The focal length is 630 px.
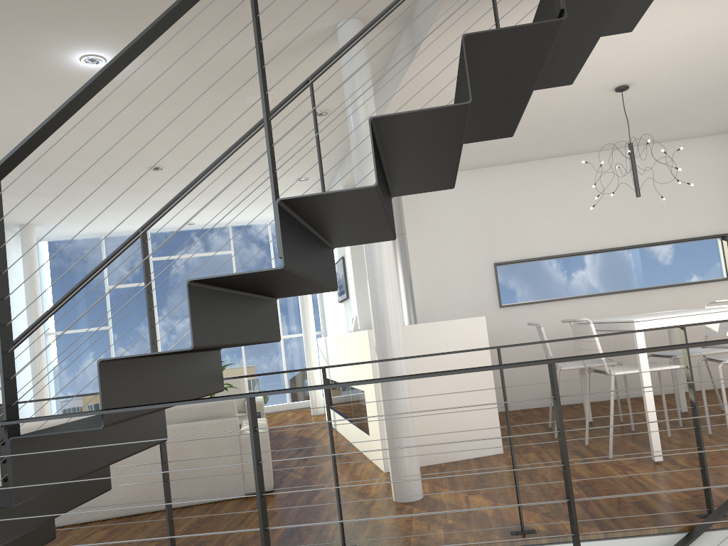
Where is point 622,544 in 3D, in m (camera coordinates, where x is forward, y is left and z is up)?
(2.27, -0.93, -0.92)

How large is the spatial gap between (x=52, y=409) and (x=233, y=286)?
22.2 ft

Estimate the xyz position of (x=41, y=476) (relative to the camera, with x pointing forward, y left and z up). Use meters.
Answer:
(1.66, 0.85, -0.49)

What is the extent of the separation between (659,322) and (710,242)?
2.91 meters

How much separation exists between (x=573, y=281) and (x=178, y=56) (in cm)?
389

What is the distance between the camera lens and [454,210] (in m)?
5.75

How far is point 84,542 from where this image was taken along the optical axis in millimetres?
2973

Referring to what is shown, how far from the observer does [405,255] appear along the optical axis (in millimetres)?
4939

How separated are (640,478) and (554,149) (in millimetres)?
3236

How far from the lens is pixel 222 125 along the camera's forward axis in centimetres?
446

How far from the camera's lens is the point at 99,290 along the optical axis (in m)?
7.73

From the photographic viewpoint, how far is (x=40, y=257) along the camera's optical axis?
7647 millimetres

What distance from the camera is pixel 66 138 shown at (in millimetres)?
4346

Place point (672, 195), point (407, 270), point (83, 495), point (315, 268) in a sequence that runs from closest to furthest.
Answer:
point (315, 268) → point (83, 495) → point (407, 270) → point (672, 195)

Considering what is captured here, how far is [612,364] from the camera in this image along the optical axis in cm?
409

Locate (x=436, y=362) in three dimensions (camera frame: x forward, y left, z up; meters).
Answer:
(3.83, -0.44, -0.44)

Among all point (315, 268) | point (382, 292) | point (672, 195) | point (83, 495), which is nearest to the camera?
point (315, 268)

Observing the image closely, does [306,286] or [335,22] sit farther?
[335,22]

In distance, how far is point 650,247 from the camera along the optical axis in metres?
5.64

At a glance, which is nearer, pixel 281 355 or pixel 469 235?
pixel 469 235

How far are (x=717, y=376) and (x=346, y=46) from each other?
15.2 feet

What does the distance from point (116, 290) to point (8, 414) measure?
259 inches

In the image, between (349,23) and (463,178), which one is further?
(463,178)
